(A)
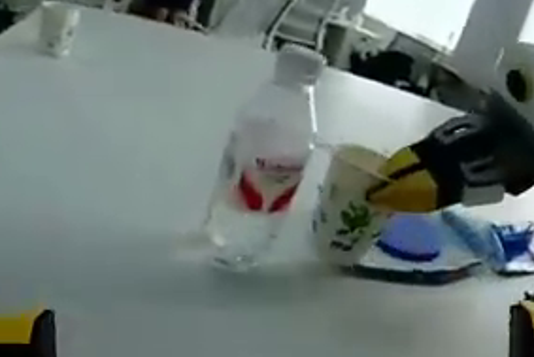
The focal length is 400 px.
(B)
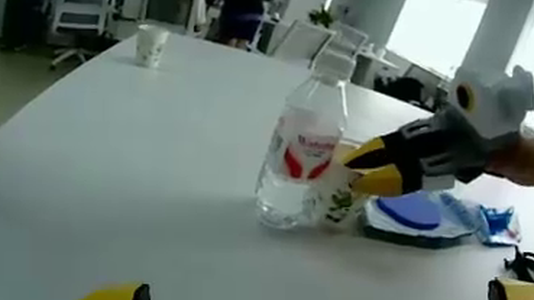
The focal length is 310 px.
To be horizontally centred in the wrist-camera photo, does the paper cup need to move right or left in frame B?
Right.

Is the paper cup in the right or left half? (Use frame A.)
Right.

